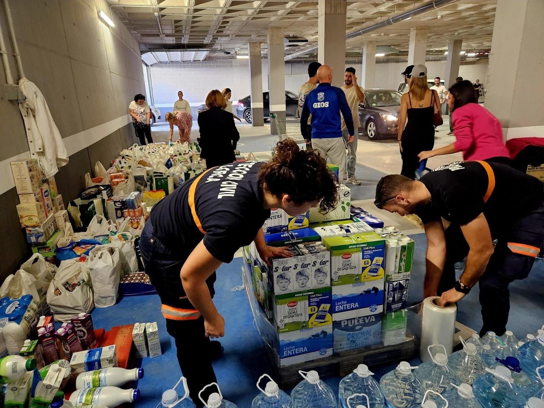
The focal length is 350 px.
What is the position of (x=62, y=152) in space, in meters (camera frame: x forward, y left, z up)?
(3.42, 2.05, 0.50)

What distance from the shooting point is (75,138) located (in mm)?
4512

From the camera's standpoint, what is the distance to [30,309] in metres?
2.35

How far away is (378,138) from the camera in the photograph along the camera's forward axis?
386 inches

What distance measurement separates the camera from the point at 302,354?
6.14 ft

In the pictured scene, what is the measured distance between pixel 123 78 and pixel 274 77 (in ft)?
14.9

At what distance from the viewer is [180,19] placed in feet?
31.3

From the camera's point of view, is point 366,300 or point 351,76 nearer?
point 366,300

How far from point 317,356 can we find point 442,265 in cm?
92

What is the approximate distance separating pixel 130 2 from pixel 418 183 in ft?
27.4

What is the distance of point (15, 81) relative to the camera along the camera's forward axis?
3.09 metres

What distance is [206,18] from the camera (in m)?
9.46

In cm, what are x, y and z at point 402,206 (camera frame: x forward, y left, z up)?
(171, -64, -1)

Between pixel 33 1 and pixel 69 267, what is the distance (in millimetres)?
2838

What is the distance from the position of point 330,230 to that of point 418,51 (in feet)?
40.3

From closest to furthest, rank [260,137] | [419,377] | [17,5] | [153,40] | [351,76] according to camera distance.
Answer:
1. [419,377]
2. [17,5]
3. [351,76]
4. [260,137]
5. [153,40]

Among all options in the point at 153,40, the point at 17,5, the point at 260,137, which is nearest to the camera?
the point at 17,5

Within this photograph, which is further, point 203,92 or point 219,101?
point 203,92

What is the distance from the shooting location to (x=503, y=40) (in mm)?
3338

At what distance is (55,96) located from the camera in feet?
13.1

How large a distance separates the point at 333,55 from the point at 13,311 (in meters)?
6.30

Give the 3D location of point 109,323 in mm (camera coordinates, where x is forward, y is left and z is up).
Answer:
(2545, 1179, -867)

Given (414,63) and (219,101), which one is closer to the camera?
(219,101)
